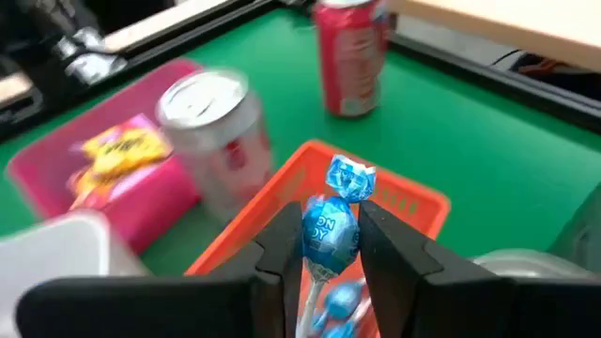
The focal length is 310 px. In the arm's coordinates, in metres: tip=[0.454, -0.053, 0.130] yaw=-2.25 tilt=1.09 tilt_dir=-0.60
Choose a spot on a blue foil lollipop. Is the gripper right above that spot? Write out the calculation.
Blue foil lollipop: pixel (331, 228)
Spot straight below the gripper: (326, 221)
Gap right in the picture ≈ 0.001 m
Gap up in the picture ≈ -0.008 m
Picture right, in the arm's axes = (cos(yaw), sin(yaw)) = (cos(-2.25), sin(-2.25)) = (-0.628, -0.778)
Picture up, in the arm's axes = (-sin(yaw), cos(yaw)) = (0.778, -0.628)
Move = gap right × picture right + gap up × picture up = 0.001 × (-0.628, -0.778) + (-0.008) × (0.778, -0.628) = (-0.007, 0.004) m
Target = tip + move = (0.454, -0.053) + (-0.007, 0.004) = (0.447, -0.049) m
Length of the move = √((-0.007)² + 0.004²) = 0.008 m
Lined up (within 0.02 m)? 0.008 < 0.02, so yes
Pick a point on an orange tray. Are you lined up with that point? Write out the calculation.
Orange tray: pixel (418, 205)
Spot straight below the gripper: (326, 221)
Gap right in the picture ≈ 0.060 m
Gap up in the picture ≈ 0.063 m
Picture right, in the arm's axes = (cos(yaw), sin(yaw)) = (cos(-2.25), sin(-2.25)) = (-0.628, -0.778)
Picture up, in the arm's axes = (-sin(yaw), cos(yaw)) = (0.778, -0.628)
Move = gap right × picture right + gap up × picture up = 0.060 × (-0.628, -0.778) + 0.063 × (0.778, -0.628) = (0.011, -0.086) m
Target = tip + move = (0.454, -0.053) + (0.011, -0.086) = (0.465, -0.139) m
Length of the move = √(0.011² + (-0.086)²) = 0.087 m
Lined up (within 0.02 m)? 0.087 ≥ 0.02, so no
